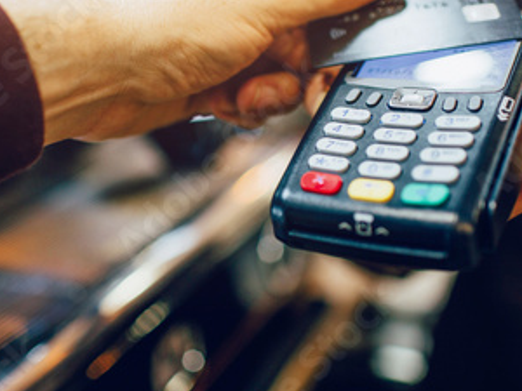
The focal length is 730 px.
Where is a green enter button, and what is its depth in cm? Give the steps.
Position in the image: (425, 195)
Endpoints: (401, 195), (448, 193)
Size in the image = sqrt((448 - 401)**2 + (195 - 193)**2) = 47 px
Real size ~ 1.6 cm
Depth = focal length * real size / size in the image = 730 * 1.6 / 47 = 24.9 cm
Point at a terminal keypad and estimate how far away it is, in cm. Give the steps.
Position in the image: (395, 146)
Endpoints: (308, 165), (481, 129)
Size in the image = sqrt((481 - 308)**2 + (165 - 129)**2) = 177 px
Real size ~ 6.8 cm
Depth = focal length * real size / size in the image = 730 * 6.8 / 177 = 28.0 cm
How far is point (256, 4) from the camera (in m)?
0.33
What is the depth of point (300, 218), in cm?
26.9
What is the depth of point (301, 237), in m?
0.27
